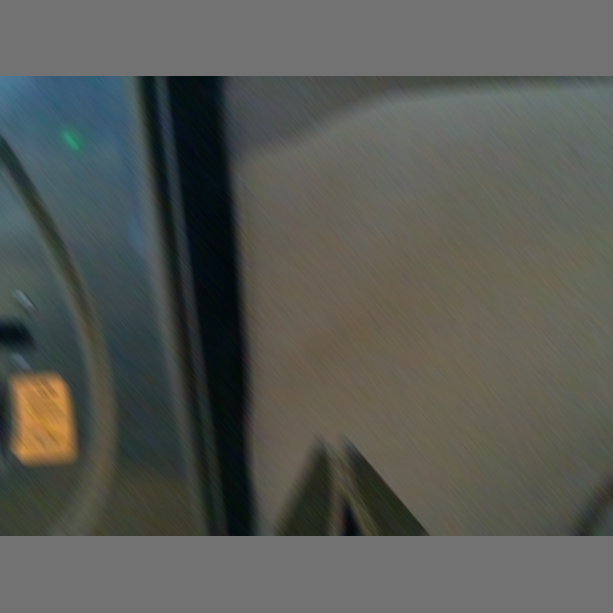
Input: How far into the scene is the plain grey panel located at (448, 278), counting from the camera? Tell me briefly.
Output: Estimated at 25.8 centimeters.
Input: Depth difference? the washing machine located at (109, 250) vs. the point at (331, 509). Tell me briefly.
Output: Approximately 16.3 centimeters.
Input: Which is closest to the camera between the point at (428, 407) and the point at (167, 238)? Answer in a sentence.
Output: That would be the point at (167, 238).
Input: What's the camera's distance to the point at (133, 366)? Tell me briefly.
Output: Depth: 27.2 centimeters.
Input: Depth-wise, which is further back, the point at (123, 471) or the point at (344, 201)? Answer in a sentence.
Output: The point at (123, 471) is farther.
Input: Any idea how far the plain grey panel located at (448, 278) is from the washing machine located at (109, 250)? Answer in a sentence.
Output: I get 16.2 centimeters.
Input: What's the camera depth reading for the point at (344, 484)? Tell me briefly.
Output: Roughly 8.5 centimeters.
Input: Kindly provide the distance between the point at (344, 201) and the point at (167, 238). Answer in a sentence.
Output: It's about 8.6 centimeters.
